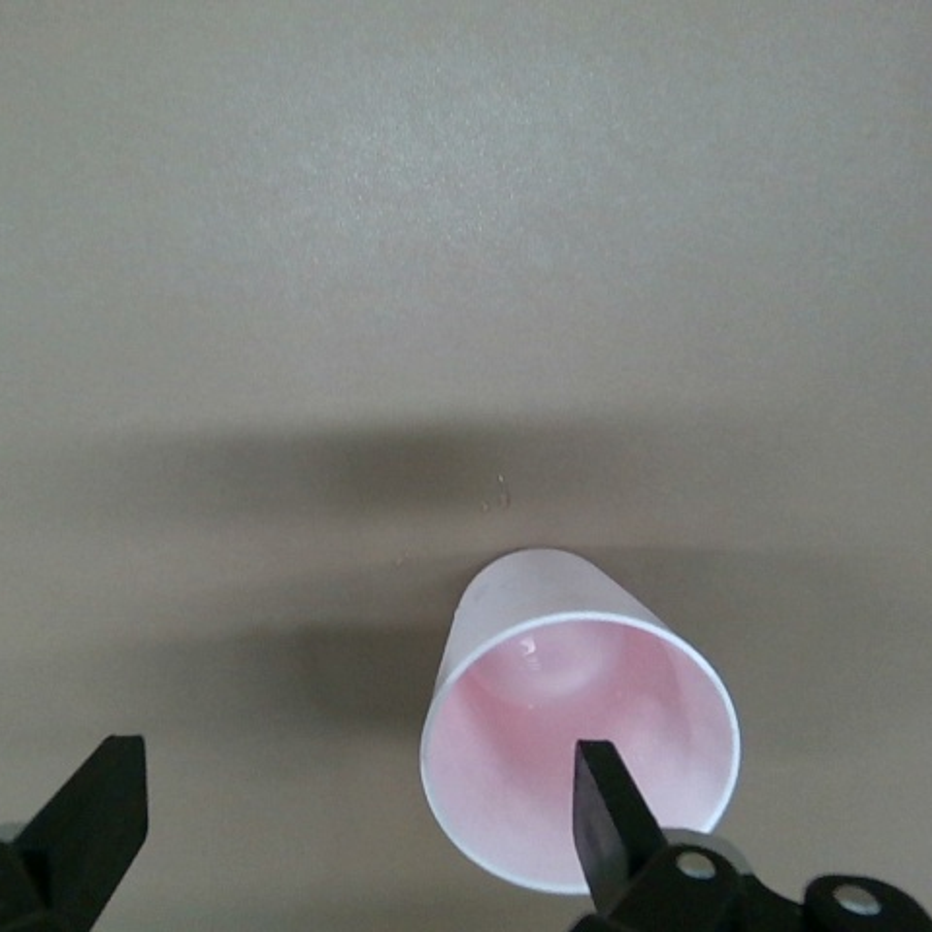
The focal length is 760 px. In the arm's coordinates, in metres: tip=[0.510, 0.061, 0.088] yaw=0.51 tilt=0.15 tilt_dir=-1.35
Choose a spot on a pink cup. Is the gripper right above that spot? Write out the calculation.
Pink cup: at (556, 659)
Where the gripper would land: (391, 593)
Error right in the image ≈ 0.055 m
Error up in the image ≈ -0.022 m
Image right, in the arm's axes = (cos(yaw), sin(yaw)) = (cos(0.51), sin(0.51)) = (0.873, 0.488)
Image up, in the arm's axes = (-sin(yaw), cos(yaw)) = (-0.488, 0.873)
Move = error right · image right + error up · image up = 0.055 · (0.873, 0.488) + (-0.022) · (-0.488, 0.873) = (0.059, 0.008) m
New position = tip + move = (0.510, 0.061) + (0.059, 0.008) = (0.569, 0.069) m
Distance to move = √(0.059² + 0.008²) = 0.060 m
Lined up (within 0.02 m)? 0.060 ≥ 0.02, so no
